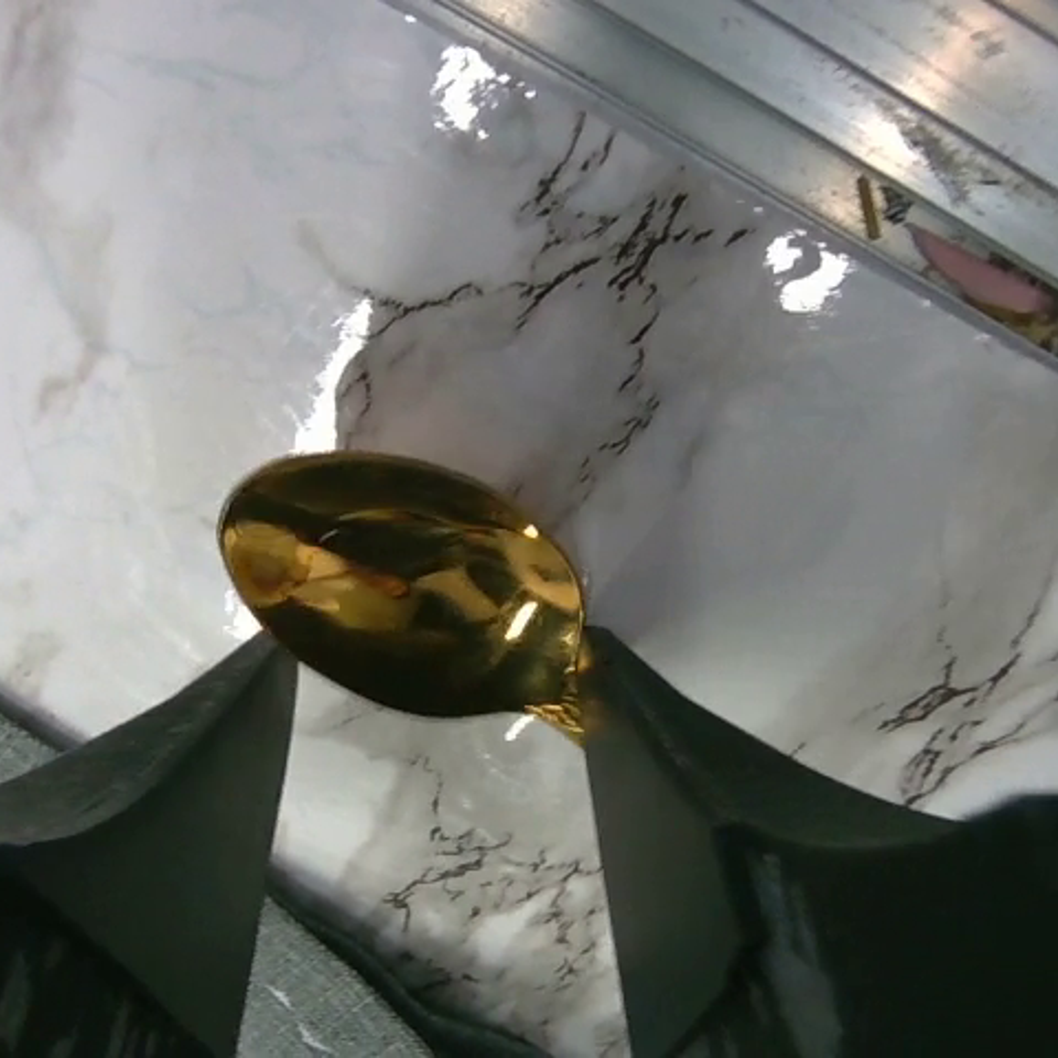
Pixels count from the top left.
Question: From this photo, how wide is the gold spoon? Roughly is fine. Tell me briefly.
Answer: Approximately 0.04 metres.

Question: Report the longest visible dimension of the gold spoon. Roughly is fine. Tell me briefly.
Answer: Roughly 0.06 metres at its longest.

